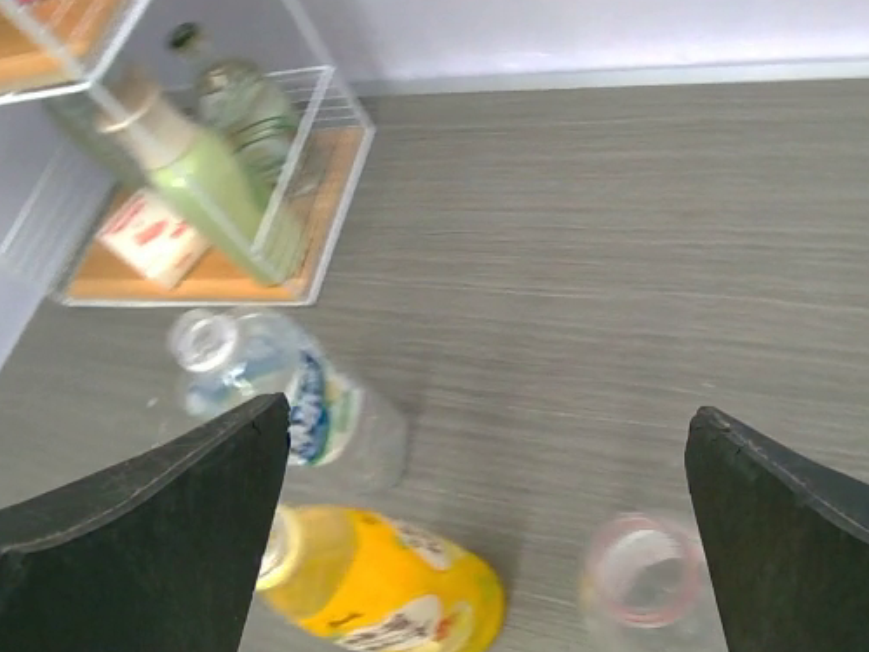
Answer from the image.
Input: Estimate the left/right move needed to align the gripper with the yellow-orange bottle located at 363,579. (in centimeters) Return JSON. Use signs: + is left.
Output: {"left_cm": 5}
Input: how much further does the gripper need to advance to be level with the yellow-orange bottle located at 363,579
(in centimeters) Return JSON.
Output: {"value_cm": 2}
